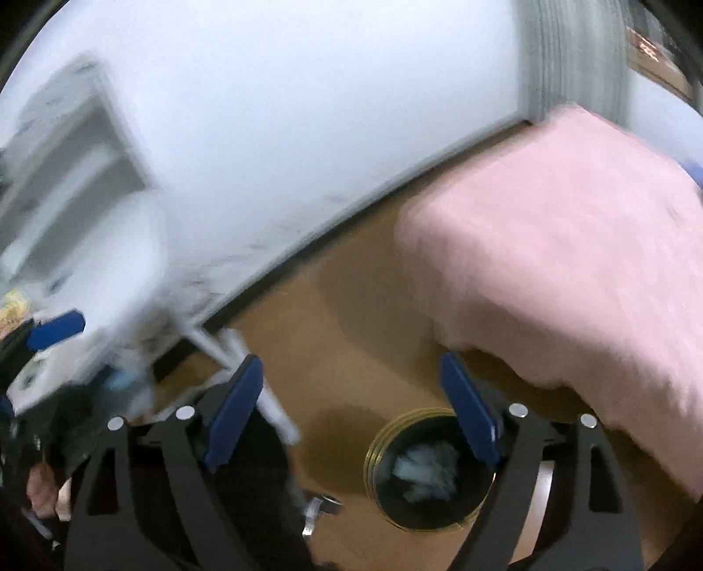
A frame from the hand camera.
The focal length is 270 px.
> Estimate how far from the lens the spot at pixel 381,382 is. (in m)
Maybe 0.713 m.
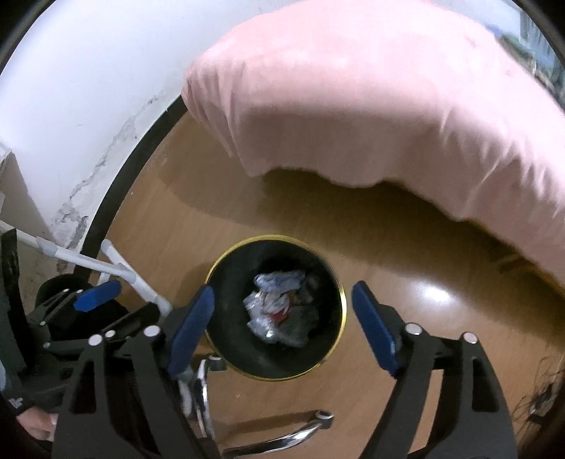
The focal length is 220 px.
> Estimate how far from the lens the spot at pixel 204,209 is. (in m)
Maybe 0.663 m.
